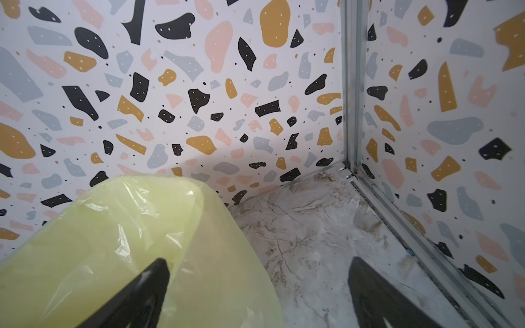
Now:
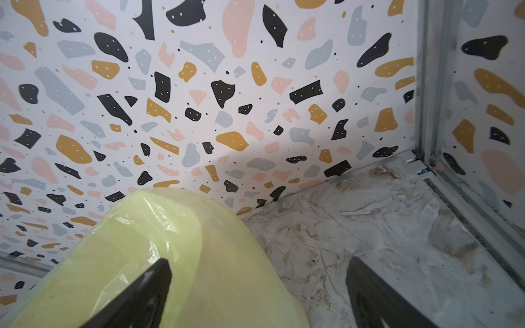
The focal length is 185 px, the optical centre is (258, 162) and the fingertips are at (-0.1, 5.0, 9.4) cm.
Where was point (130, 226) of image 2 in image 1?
[101, 213]
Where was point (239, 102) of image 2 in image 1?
[211, 109]
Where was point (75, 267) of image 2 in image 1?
[34, 255]
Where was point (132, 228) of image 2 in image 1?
[103, 215]
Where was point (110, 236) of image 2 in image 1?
[77, 223]
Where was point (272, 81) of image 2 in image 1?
[242, 96]
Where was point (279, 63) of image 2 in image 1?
[248, 82]
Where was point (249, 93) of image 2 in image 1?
[221, 103]
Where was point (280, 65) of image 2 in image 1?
[249, 84]
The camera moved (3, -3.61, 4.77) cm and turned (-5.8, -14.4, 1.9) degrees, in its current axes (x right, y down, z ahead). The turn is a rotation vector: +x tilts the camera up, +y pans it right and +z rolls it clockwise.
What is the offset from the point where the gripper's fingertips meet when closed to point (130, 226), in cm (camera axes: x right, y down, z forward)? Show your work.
Same point in image 1: (101, 213)
Lens distortion: small
With the camera's turn undone = (101, 213) rotated by (5.8, 14.4, -1.9) degrees = (171, 191)
Disparity in x = 171 - 130 = 41 px
Pixels from centre = 171 - 258 = -87 px
Depth = (focal length * move right - pixels from centre * move ahead) / disparity = (185 * 3 - (-87) * 4.77) / 41 = (555 - (-414.99)) / 41 = 969.99 / 41 = 23.7 cm
Right of the camera: about -16.5 cm
Down from the camera: about 7.7 cm
From the fingertips = (right, down, depth) - fingertips = (-16.5, 7.7, 23.7) - (-0.1, 5.0, 9.4) = (-16.4, 2.7, 14.3) cm
Would closing now pinch that exact spot? no
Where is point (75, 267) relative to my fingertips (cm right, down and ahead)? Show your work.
Same point in image 1: (34, 255)
Lens distortion: small
With the camera's turn undone = (34, 255) rotated by (5.8, 14.4, -1.9) degrees = (131, 221)
Disparity in x = 131 - 75 = 56 px
Pixels from centre = 131 - 258 = -127 px
Depth = (focal length * move right - pixels from centre * move ahead) / disparity = (185 * 3 - (-127) * 4.77) / 56 = (555 - (-605.79)) / 56 = 1160.79 / 56 = 20.7 cm
Right of the camera: about -20.5 cm
Down from the camera: about 11.0 cm
From the fingertips = (right, down, depth) - fingertips = (-20.5, 11.0, 20.7) - (-0.1, 5.0, 9.4) = (-20.4, 6.0, 11.3) cm
Would closing now pinch that exact spot? no
